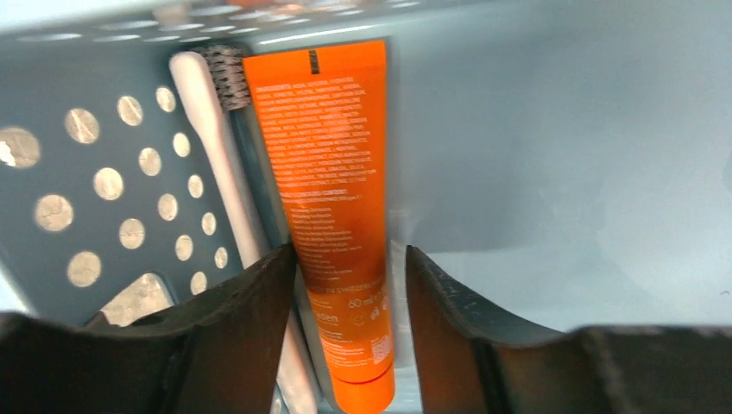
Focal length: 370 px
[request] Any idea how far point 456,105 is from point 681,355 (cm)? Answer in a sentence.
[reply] The actual distance between point 456,105 and point 681,355 is close to 10.5 centimetres.
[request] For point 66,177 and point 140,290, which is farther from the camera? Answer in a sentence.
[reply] Between point 66,177 and point 140,290, the one lying at greater depth is point 140,290.
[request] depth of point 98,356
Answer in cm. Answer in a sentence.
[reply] In camera coordinates, point 98,356 has a depth of 4.3 centimetres.
